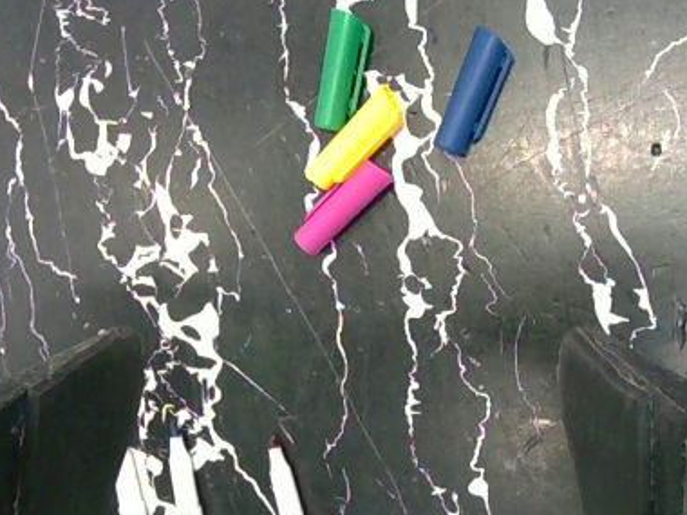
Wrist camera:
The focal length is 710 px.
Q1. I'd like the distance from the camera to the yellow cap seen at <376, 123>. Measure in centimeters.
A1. Roughly 24.7 centimeters.

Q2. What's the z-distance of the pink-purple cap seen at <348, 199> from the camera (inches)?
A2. It's roughly 9.9 inches from the lens.

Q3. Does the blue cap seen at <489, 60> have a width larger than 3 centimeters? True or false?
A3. False.

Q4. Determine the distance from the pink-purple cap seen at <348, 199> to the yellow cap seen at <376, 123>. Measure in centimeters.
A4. Estimated: 2.8 centimeters.

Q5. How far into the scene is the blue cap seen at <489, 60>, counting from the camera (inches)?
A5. Close to 9.2 inches.

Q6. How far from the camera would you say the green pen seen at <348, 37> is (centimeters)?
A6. Approximately 24.7 centimeters.

